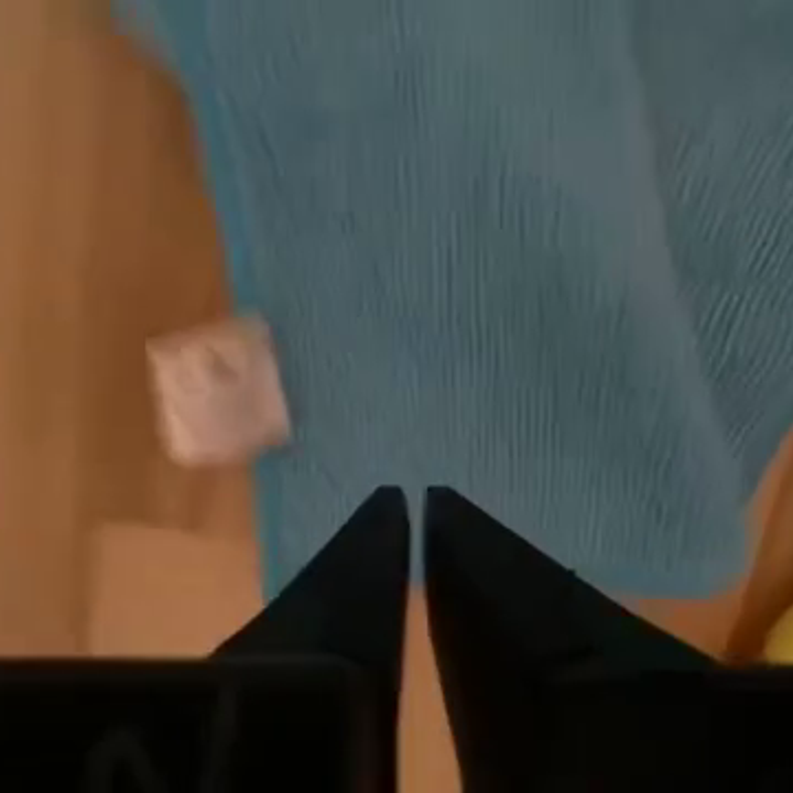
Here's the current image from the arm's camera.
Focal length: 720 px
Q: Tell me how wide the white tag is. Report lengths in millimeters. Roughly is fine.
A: 23 millimetres.
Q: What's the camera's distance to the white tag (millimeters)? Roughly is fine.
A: 127 millimetres.
